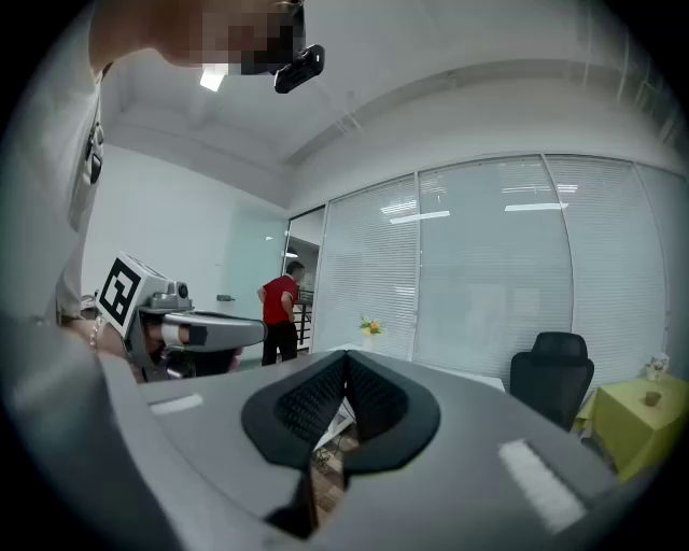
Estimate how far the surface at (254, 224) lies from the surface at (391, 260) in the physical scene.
About 2.04 metres.
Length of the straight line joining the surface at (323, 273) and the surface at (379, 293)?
About 0.74 metres.
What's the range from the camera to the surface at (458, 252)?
About 0.99 metres.
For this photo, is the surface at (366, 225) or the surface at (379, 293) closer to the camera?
The surface at (379, 293).
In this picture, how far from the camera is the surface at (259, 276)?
About 2.23 metres.
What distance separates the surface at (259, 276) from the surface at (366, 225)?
About 1.70 metres.
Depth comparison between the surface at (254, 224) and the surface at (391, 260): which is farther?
The surface at (254, 224).
